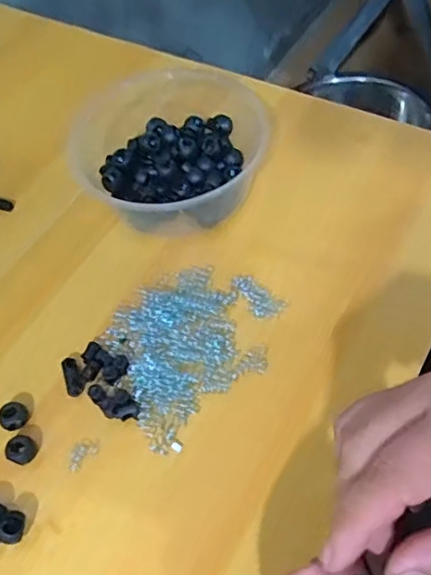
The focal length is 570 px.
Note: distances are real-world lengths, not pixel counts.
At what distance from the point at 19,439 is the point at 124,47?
15.06 inches

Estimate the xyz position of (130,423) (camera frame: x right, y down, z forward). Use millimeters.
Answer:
(-52, 84, 351)

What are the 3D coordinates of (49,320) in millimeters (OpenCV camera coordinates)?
(-115, 24, 402)

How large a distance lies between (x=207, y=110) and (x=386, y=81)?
0.782 metres

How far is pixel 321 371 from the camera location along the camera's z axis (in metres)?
0.357

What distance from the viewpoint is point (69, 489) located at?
1.095ft

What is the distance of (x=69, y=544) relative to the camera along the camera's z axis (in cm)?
31.5

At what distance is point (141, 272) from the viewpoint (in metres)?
0.423

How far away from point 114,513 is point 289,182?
27.2 cm

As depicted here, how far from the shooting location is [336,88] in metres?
1.130

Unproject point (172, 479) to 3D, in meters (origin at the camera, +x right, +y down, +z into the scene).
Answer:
(-0.025, 0.112, 0.329)

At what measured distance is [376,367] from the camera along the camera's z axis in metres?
0.357

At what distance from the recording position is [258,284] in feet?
1.316

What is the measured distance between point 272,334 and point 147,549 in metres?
0.152

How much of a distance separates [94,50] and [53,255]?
0.755ft

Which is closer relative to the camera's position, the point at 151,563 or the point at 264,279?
the point at 151,563

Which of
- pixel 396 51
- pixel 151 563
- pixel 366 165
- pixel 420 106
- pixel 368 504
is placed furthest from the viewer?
pixel 396 51

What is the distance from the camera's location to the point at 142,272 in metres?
0.423

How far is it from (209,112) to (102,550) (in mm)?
329

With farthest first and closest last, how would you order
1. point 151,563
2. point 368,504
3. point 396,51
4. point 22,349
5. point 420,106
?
point 396,51
point 420,106
point 22,349
point 151,563
point 368,504

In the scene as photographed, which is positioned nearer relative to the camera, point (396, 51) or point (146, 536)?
point (146, 536)

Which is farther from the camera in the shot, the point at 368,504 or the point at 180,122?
the point at 180,122

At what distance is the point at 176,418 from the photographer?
13.72 inches
